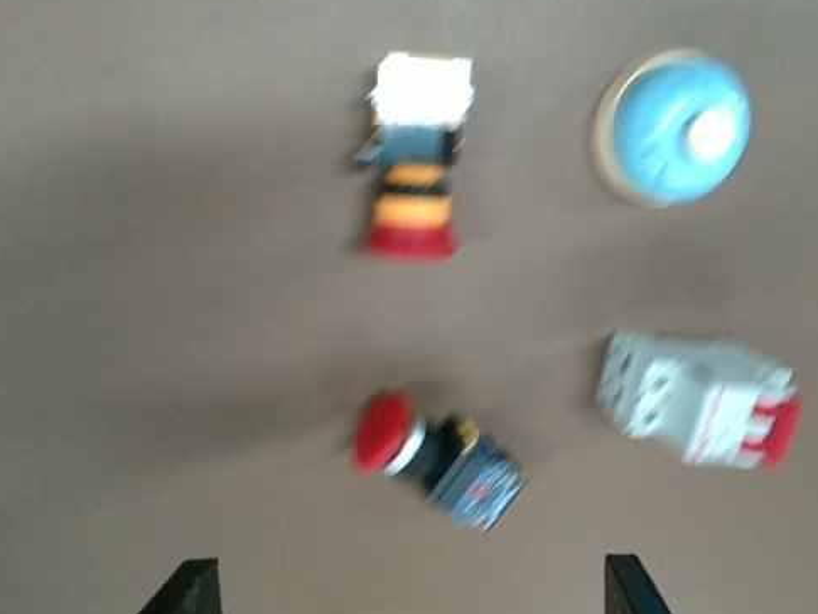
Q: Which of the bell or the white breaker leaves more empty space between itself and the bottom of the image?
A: the bell
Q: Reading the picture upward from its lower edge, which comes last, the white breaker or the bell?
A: the bell
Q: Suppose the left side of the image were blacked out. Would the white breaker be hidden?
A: no
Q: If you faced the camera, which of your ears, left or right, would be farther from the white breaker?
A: right
